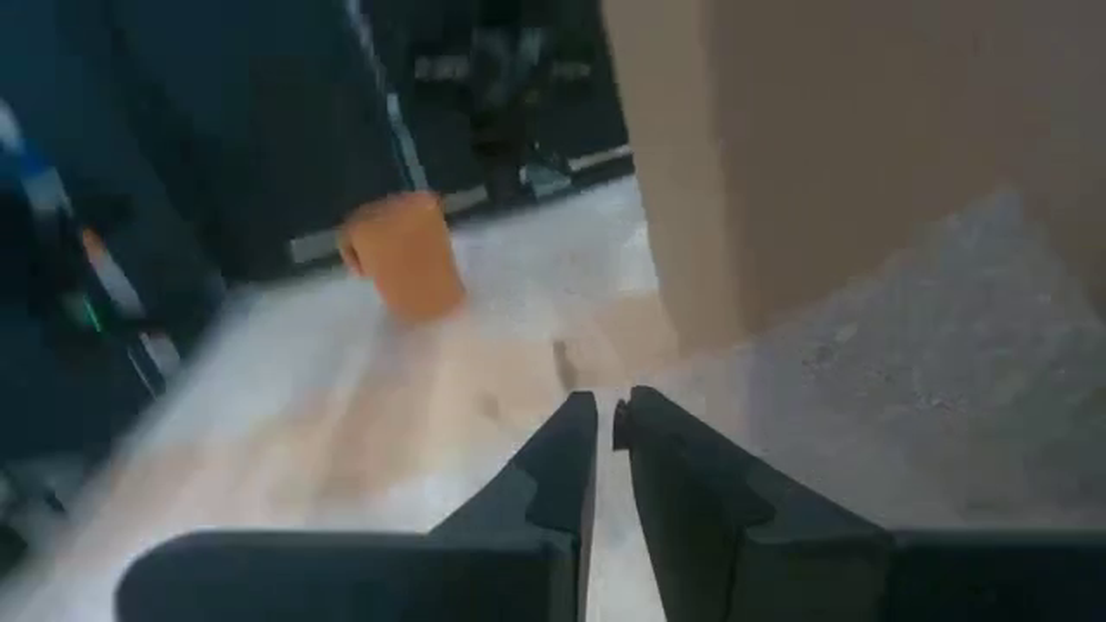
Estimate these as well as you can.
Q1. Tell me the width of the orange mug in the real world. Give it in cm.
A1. roughly 9.1 centimeters

